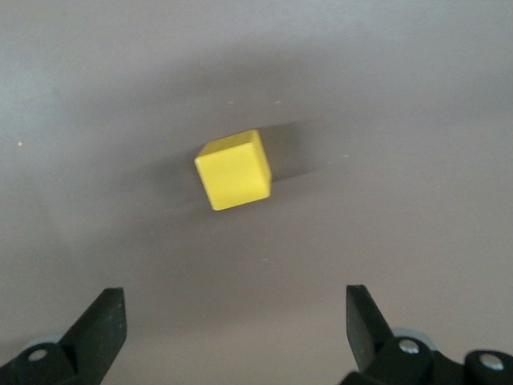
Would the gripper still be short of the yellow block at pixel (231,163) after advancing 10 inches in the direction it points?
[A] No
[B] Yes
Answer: [A] No
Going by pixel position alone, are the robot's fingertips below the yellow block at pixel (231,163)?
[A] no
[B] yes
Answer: [B] yes
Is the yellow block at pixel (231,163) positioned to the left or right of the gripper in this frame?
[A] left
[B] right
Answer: [A] left
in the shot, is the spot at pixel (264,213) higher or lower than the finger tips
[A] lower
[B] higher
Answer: [B] higher
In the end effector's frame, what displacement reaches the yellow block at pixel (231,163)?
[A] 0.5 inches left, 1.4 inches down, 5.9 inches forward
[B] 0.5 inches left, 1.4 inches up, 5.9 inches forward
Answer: [B] 0.5 inches left, 1.4 inches up, 5.9 inches forward
